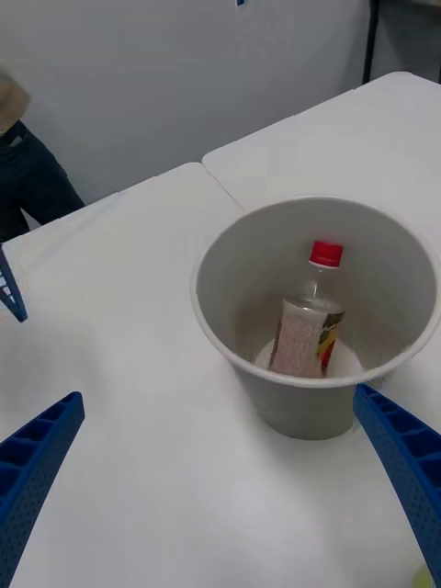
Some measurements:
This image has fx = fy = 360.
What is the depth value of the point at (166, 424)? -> 0.481 m
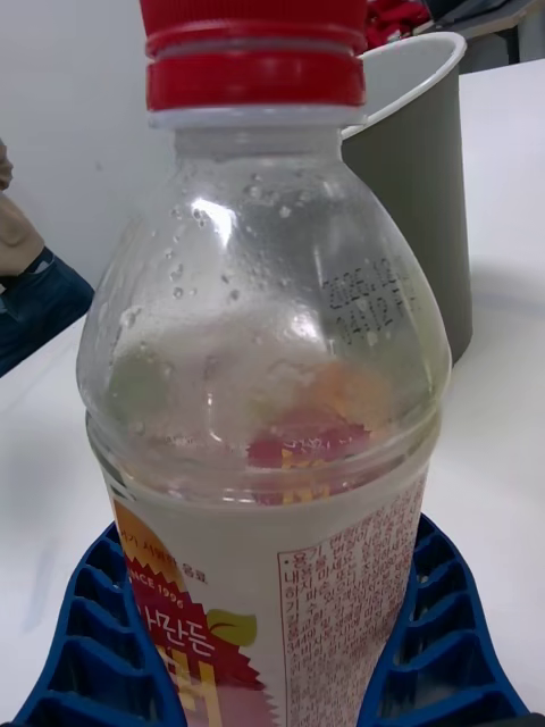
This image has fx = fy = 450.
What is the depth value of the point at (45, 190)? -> 1.061 m
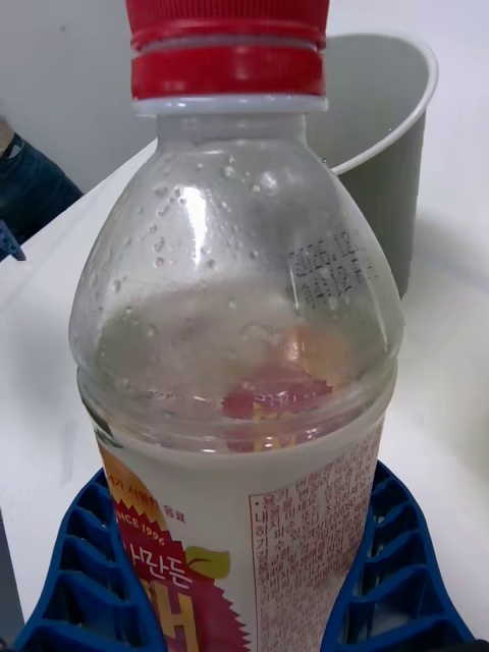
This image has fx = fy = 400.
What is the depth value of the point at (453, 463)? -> 0.343 m
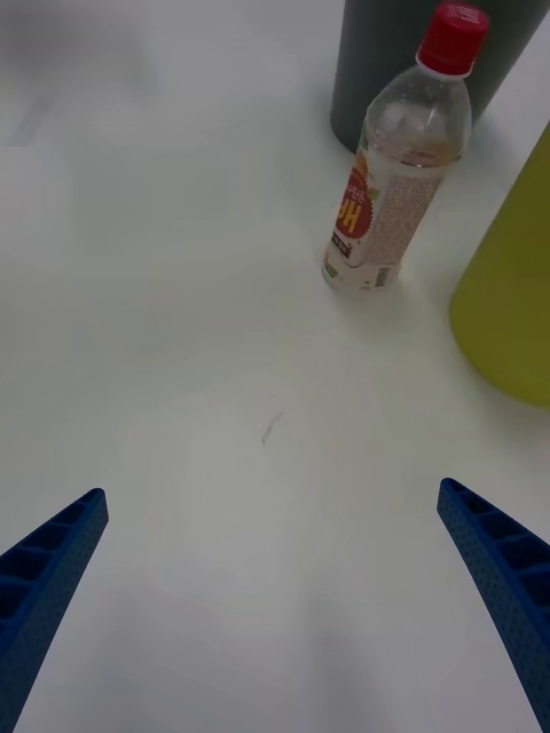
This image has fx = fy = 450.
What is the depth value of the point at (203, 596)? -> 0.269 m
